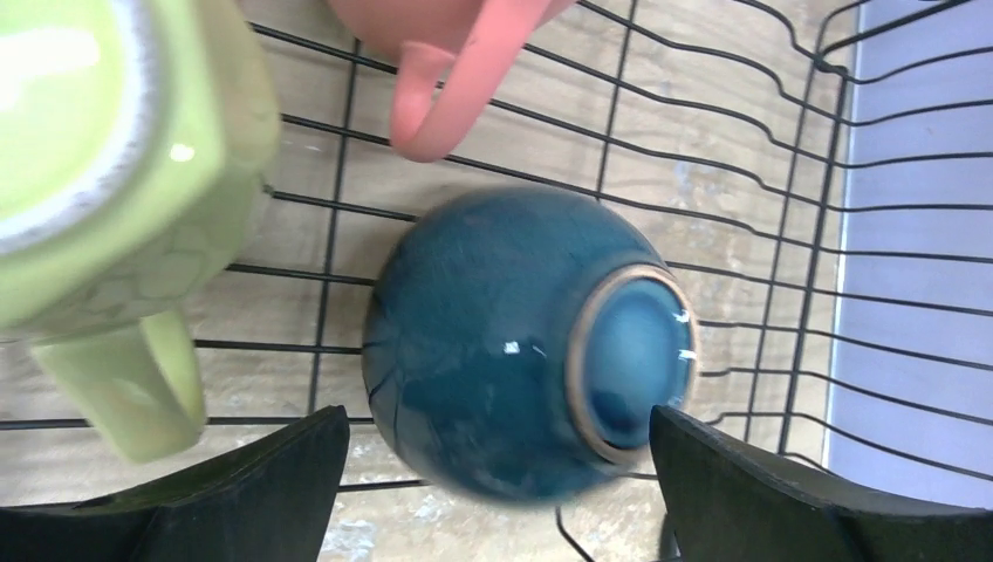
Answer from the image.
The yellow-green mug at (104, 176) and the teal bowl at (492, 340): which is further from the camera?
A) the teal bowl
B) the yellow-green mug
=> A)
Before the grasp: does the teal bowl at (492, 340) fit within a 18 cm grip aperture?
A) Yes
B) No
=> A)
